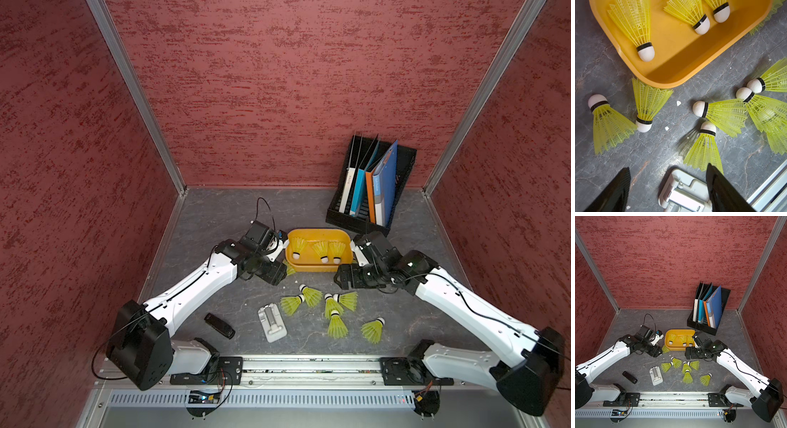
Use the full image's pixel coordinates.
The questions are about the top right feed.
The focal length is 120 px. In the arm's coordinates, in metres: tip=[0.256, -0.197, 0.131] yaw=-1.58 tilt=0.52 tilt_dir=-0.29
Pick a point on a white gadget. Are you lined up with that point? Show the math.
White gadget: at (684, 194)
Spot straight below the gripper: (657, 136)
Gap right in the picture ≈ 0.042 m
Gap up in the picture ≈ -0.087 m
Picture right, in the arm's axes = (cos(yaw), sin(yaw)) = (cos(-1.58), sin(-1.58)) = (-0.009, -1.000)
Picture up, in the arm's axes = (-sin(yaw), cos(yaw)) = (1.000, -0.009)
Move = gap right × picture right + gap up × picture up = 0.042 × (-0.009, -1.000) + (-0.087) × (1.000, -0.009) = (-0.087, -0.041) m
New position = tip + move = (0.256, -0.197) + (-0.087, -0.041) = (0.169, -0.238) m
Length of the move = √((-0.087)² + (-0.041)²) = 0.096 m
Lined up (within 0.02 m)? 0.096 ≥ 0.02, so no
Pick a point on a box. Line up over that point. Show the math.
Box: at (677, 42)
Spot straight below the gripper: (657, 136)
Gap right in the picture ≈ 0.035 m
Gap up in the picture ≈ 0.161 m
Picture right, in the arm's axes = (cos(yaw), sin(yaw)) = (cos(-1.58), sin(-1.58)) = (-0.009, -1.000)
Picture up, in the arm's axes = (-sin(yaw), cos(yaw)) = (1.000, -0.009)
Move = gap right × picture right + gap up × picture up = 0.035 × (-0.009, -1.000) + 0.161 × (1.000, -0.009) = (0.161, -0.036) m
New position = tip + move = (0.256, -0.197) + (0.161, -0.036) = (0.417, -0.233) m
Length of the move = √(0.161² + (-0.036)²) = 0.165 m
Lined up already (within 0.02 m)? 0.165 ≥ 0.02, so no
